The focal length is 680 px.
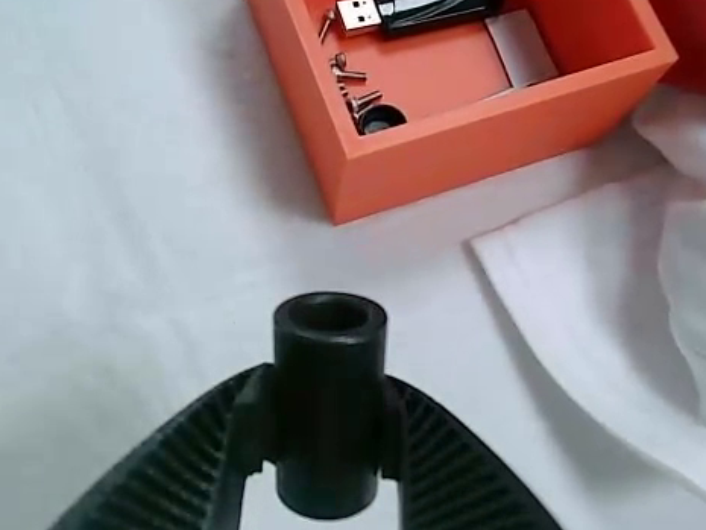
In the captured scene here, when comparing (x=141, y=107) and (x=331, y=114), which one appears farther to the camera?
(x=141, y=107)

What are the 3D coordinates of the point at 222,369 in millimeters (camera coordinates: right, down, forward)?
(-41, 33, 212)

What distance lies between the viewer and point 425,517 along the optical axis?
0.095m

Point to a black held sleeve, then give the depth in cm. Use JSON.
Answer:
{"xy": [330, 384], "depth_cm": 12.4}

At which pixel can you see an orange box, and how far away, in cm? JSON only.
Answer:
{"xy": [488, 125], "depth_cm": 19.8}

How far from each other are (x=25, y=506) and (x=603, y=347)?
0.603ft

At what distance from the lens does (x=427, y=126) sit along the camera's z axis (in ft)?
0.616

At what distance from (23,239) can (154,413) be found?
0.071m

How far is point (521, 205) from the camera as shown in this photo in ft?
0.788

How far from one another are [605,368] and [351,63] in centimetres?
13.6

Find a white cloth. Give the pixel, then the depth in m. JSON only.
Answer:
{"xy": [702, 339], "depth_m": 0.205}

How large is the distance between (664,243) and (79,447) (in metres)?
0.188

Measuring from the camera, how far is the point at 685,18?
21.2 cm

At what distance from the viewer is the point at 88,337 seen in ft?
0.695

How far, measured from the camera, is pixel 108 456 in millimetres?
201

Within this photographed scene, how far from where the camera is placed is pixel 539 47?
0.836 ft

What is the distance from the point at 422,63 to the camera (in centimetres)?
25.1

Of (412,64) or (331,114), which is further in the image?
(412,64)

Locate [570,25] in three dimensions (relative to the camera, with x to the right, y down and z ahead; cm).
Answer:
(7.5, -8.2, 24.0)
